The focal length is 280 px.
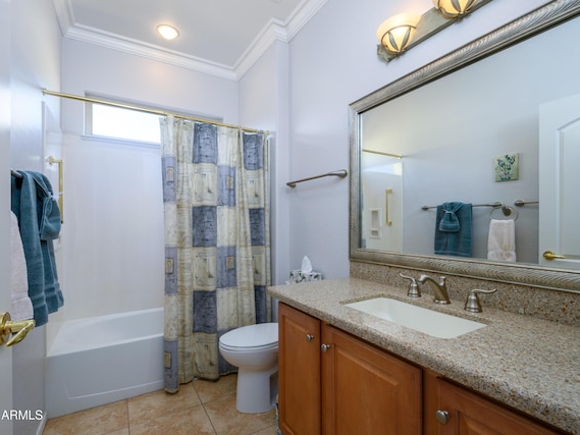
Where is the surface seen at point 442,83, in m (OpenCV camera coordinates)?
(0.70, -0.61, 1.26)

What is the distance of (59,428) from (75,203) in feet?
5.31

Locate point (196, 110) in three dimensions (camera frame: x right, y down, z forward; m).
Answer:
(-0.95, -1.09, 2.89)

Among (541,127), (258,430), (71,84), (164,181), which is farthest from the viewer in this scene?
(71,84)

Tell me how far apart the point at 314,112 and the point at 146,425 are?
7.52 feet

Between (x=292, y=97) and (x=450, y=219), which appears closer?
(x=450, y=219)

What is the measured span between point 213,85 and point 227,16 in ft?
2.73

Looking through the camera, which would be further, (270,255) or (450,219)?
(270,255)

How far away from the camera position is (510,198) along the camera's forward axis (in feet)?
3.41

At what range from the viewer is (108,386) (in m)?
1.91

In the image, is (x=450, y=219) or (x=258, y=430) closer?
(x=450, y=219)

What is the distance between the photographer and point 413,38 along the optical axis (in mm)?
1346

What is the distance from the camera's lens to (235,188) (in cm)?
227

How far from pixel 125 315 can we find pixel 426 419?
2589 mm

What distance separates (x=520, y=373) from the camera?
1.95 feet

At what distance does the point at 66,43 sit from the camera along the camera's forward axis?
7.77ft

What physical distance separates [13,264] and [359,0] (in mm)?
2096

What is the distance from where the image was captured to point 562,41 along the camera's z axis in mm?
906

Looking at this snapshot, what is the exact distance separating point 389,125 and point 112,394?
2448mm

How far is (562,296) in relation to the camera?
0.87 metres

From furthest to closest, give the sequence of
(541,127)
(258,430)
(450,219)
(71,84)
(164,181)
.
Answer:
(71,84) > (164,181) > (258,430) > (450,219) > (541,127)

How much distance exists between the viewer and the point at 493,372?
60 cm

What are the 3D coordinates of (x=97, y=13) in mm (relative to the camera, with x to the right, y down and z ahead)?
(-1488, -1578, 2208)
